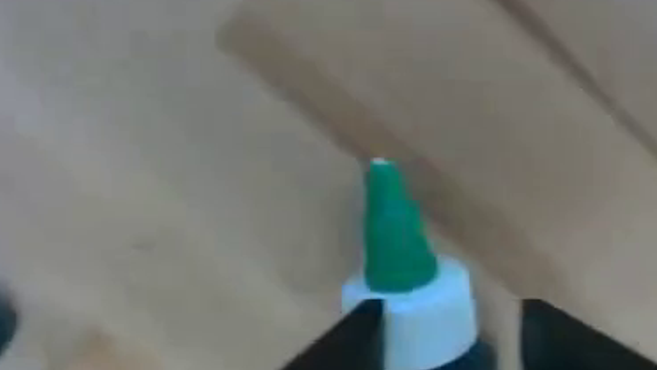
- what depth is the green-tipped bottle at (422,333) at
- 0.107 meters
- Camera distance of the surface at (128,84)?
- 0.147 meters
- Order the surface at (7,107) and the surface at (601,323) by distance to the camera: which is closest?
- the surface at (601,323)
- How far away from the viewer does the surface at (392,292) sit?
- 0.115 meters
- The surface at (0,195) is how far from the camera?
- 0.170 meters
